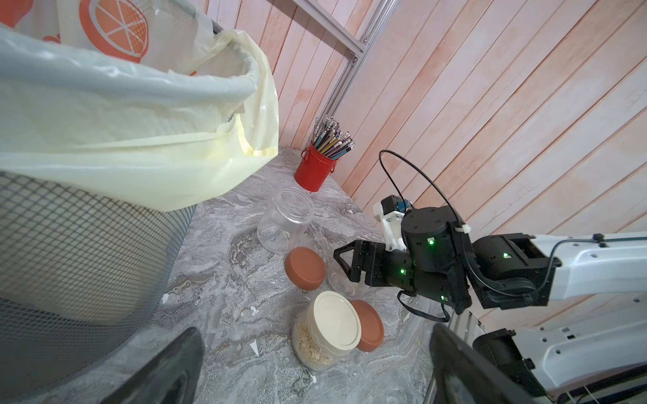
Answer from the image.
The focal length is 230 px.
Turned upside down, would this picture show the jar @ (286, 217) on the gripper's right?
Options: no | yes
-> yes
Going to the jar and then back again, does the gripper move rightward first, in the camera's view?
Options: no | yes
-> no
